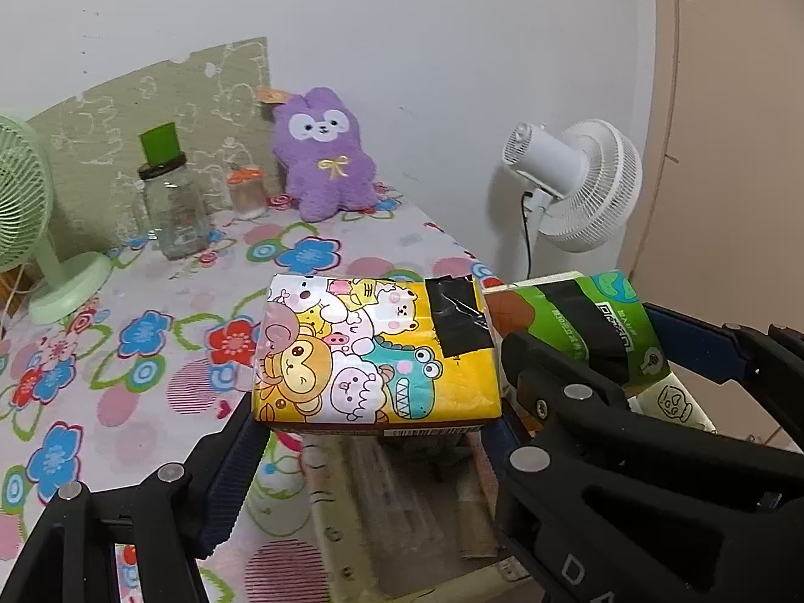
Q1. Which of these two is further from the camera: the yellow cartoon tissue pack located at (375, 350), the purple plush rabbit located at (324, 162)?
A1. purple plush rabbit

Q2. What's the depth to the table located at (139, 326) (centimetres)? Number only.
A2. 37.2

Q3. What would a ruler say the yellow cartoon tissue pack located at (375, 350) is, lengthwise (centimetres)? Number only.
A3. 7.3

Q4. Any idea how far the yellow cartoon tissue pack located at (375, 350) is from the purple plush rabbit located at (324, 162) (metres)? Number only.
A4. 0.445

